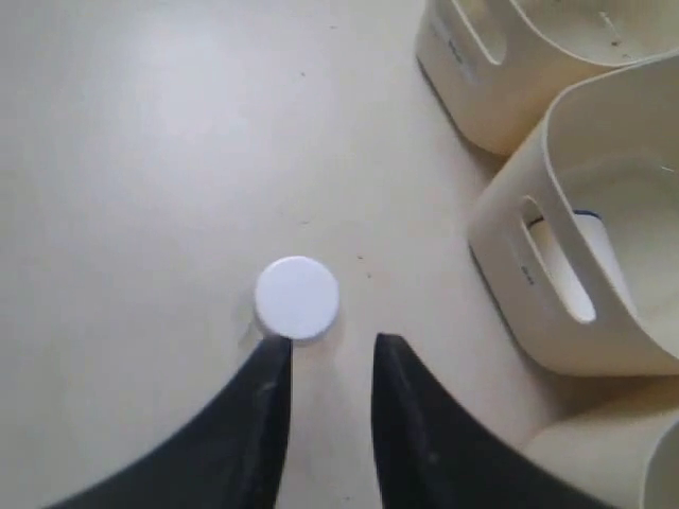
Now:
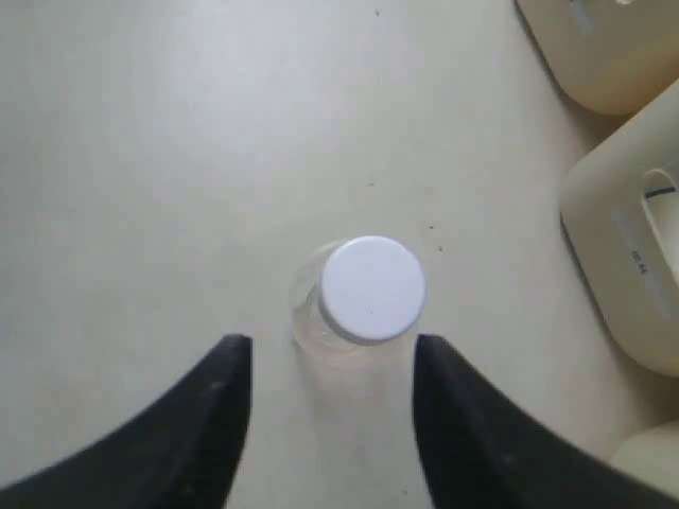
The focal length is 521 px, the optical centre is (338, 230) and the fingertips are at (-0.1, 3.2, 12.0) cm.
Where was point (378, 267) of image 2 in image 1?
[300, 281]
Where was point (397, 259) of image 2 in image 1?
[315, 274]
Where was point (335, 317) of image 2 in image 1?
[267, 324]
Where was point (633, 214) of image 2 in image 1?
[518, 236]
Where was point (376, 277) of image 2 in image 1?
[299, 289]
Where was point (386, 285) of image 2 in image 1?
[308, 296]
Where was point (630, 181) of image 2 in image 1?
[512, 209]
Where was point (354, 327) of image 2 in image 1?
[284, 331]
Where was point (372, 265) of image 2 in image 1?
[296, 280]
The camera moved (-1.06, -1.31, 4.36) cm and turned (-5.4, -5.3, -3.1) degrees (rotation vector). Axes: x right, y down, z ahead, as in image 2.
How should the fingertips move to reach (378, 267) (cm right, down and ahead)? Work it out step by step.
Same point in image 1: (300, 281)
Lens distortion: small
Corrected for the turn = (300, 281) rotated by (5.4, 5.3, 3.1) degrees = (347, 231)
Parallax in y = 231 - 267 = -36 px
Pixels from centre = 231 - 230 = 1 px
Depth = (focal length * move down - pixels from centre * move ahead) / parallax = (521 * (-1.31) - 1 * 4.36) / (-36) = (-682.51 - 4.36) / (-36) = -686.87 / (-36) = 19.1 cm
Right of the camera = (x - centre x) * depth / focal length = (378 - 338) * 19.1 / 521 = 1.5 cm
Down from the camera = (y - centre y) * depth / focal length = (267 - 230) * 19.1 / 521 = 1.4 cm
Offset = (right, down, depth) - fingertips = (1.5, 1.4, 19.1) - (-0.1, 3.2, 12.0) = (1.6, -1.8, 7.1) cm
Would the fingertips close on that exact spot? no
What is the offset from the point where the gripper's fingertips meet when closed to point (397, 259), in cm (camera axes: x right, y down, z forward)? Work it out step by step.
Same point in image 1: (315, 274)
Lens distortion: small
Corrected for the turn = (315, 274) rotated by (5.4, 5.3, 3.1) degrees = (362, 225)
Parallax in x = 362 - 397 = -35 px
Pixels from centre = 362 - 338 = 24 px
Depth = (focal length * move right - pixels from centre * move ahead) / parallax = (521 * (-1.06) - 24 * 4.36) / (-35) = (-552.26 - 104.64) / (-35) = -656.9 / (-35) = 18.8 cm
Right of the camera = (x - centre x) * depth / focal length = (397 - 338) * 18.8 / 521 = 2.1 cm
Down from the camera = (y - centre y) * depth / focal length = (259 - 230) * 18.8 / 521 = 1.0 cm
Offset = (right, down, depth) - fingertips = (2.1, 1.0, 18.8) - (-0.1, 3.2, 12.0) = (2.2, -2.2, 6.8) cm
Would the fingertips close on that exact spot? no
